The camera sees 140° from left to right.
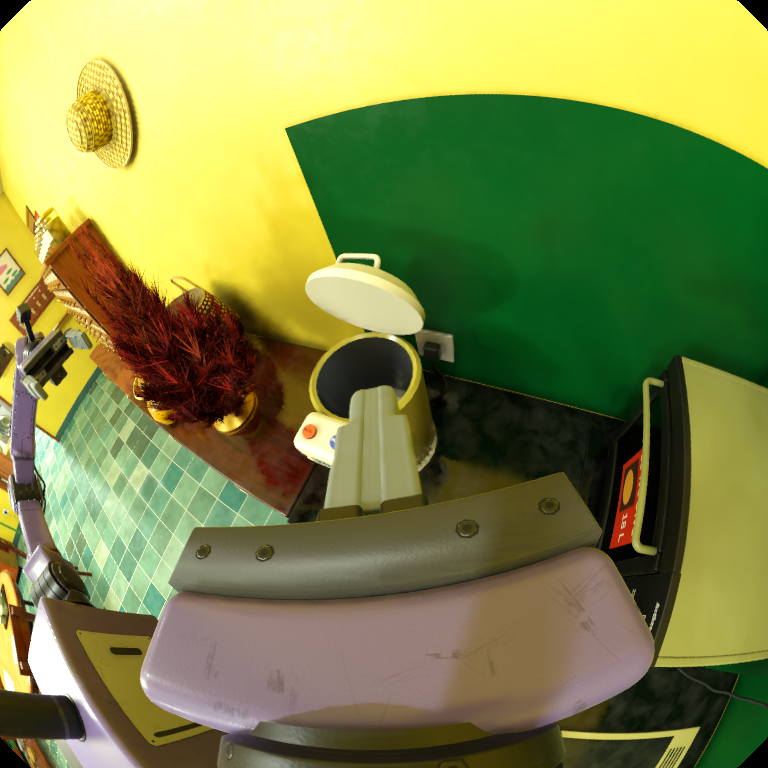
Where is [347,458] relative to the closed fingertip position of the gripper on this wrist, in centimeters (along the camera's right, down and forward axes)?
(-0.9, 1.0, -5.2)

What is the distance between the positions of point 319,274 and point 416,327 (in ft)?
0.513

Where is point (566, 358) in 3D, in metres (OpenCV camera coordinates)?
(0.342, -0.048, 0.521)

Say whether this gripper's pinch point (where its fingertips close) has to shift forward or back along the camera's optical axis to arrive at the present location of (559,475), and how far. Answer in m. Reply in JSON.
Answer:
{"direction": "back", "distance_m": 0.092}

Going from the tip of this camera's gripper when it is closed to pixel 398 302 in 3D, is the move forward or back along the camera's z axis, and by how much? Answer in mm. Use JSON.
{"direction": "forward", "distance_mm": 225}

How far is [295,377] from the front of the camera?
0.858 metres

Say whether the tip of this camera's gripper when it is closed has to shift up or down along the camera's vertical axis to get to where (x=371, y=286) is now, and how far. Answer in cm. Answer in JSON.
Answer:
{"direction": "up", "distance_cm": 12.8}

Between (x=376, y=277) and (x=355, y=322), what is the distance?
160 millimetres

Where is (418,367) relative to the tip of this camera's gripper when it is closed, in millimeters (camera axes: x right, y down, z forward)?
(54, -38, 309)

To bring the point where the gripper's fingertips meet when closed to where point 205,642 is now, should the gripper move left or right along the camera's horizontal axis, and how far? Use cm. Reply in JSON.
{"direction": "left", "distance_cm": 3.0}

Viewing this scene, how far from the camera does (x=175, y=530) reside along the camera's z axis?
155.5cm

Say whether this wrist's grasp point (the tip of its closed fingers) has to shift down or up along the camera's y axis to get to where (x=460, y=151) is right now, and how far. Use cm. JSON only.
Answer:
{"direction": "up", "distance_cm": 30.6}

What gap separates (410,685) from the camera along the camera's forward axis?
0.098 ft

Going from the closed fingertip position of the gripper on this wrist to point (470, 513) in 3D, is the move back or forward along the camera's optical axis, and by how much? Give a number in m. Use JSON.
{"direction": "back", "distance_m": 0.094}

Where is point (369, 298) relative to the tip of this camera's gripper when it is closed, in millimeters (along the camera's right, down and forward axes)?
(-16, -124, 240)

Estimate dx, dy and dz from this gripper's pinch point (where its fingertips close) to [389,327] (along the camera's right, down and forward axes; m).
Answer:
(0.011, -0.101, 0.327)

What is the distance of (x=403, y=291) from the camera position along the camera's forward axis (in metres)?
0.367

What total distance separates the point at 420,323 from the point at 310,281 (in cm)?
15.9

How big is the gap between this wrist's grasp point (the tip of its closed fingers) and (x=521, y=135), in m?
0.360

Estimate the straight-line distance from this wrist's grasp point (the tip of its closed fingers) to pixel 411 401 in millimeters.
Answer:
293
